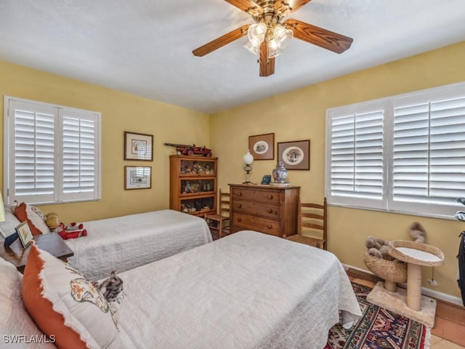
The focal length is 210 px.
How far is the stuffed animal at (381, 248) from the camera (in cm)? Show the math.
Edge pixels: (366, 239), (394, 259)
Actual size ≈ 38.8 cm
Apparent size = √((394 - 366)² + (259 - 239)²) = 34 px
Depth = focal length × actual size / apparent size = 210 × 38.8 / 34 = 239.6 cm
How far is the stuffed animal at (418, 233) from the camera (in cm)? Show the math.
Edge pixels: (417, 221), (417, 242)
Actual size ≈ 21.6 cm
Apparent size = 242 - 221 = 21 px
Depth = focal length × actual size / apparent size = 210 × 21.6 / 21 = 216.0 cm
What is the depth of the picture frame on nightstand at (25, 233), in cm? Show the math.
Edge pixels: (20, 223), (29, 245)
Actual size ≈ 15.4 cm
Apparent size = √((29 - 20)² + (245 - 223)²) = 24 px
Depth = focal length × actual size / apparent size = 210 × 15.4 / 24 = 134.8 cm
